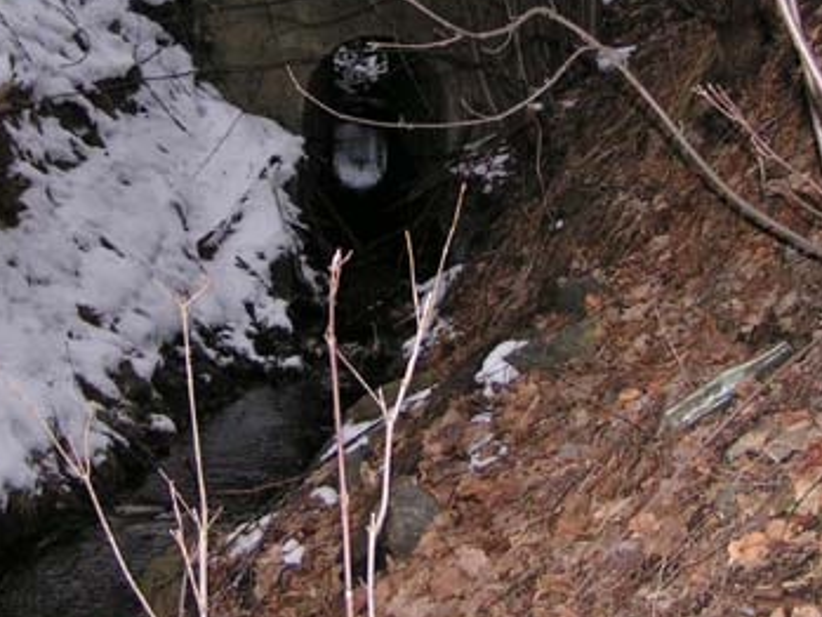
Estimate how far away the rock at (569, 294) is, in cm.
517.0
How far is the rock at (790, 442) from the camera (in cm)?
322.7
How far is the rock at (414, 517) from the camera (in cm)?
402.0
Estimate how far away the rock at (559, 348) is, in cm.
469.9
